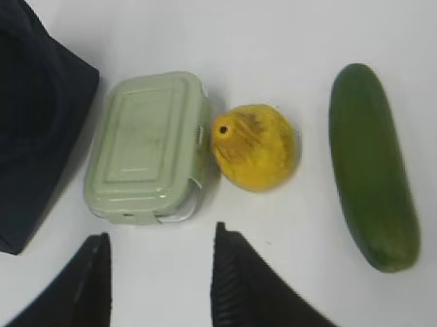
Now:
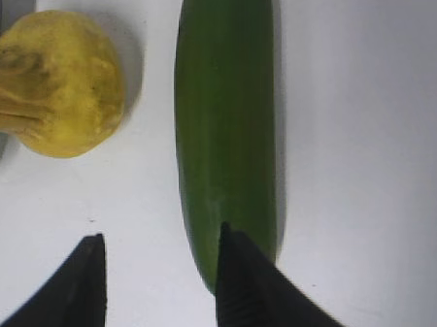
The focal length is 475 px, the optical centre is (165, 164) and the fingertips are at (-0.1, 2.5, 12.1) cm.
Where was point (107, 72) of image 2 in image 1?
[287, 132]
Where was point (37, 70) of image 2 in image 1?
[252, 120]
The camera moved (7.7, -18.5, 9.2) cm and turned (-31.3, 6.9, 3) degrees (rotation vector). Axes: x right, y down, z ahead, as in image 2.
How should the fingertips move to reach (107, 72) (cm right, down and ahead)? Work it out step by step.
Match in image 1: (287, 132)
Lens distortion: small
With the camera's turn undone = (287, 132) rotated by (31.3, -6.9, -3) degrees = (236, -172)
Disparity in y = -172 - 72 = -244 px
Pixels from centre = -172 - 164 = -336 px
Depth = (focal length × move down - pixels from centre × move ahead) / disparity = (475 × (-18.5) - (-336) × 9.2) / (-244) = (-8787.5 - (-3091.2)) / (-244) = -5696.3 / (-244) = 23.3 cm
Right of the camera = (x - centre x) × depth / focal length = (107 - 165) × 23.3 / 475 = -2.8 cm
Down from the camera = (y - centre y) × depth / focal length = (72 - 164) × 23.3 / 475 = -4.5 cm
From the fingertips = (right, down, depth) - fingertips = (-2.8, -4.5, 23.3) - (-0.1, 2.5, 12.1) = (-2.7, -7.0, 11.2) cm
Would closing now pinch that exact spot? no
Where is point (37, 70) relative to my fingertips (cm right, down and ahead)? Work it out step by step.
Match in image 1: (252, 120)
Lens distortion: small
With the camera's turn undone = (252, 120) rotated by (31.3, -6.9, -3) degrees = (195, -190)
Disparity in y = -190 - 70 = -260 px
Pixels from centre = -190 - 164 = -354 px
Depth = (focal length × move down - pixels from centre × move ahead) / disparity = (475 × (-18.5) - (-354) × 9.2) / (-260) = (-8787.5 - (-3256.8)) / (-260) = -5530.7 / (-260) = 21.3 cm
Right of the camera = (x - centre x) × depth / focal length = (37 - 165) × 21.3 / 475 = -5.7 cm
Down from the camera = (y - centre y) × depth / focal length = (70 - 164) × 21.3 / 475 = -4.2 cm
From the fingertips = (right, down, depth) - fingertips = (-5.7, -4.2, 21.3) - (-0.1, 2.5, 12.1) = (-5.6, -6.7, 9.2) cm
Would closing now pinch that exact spot? no
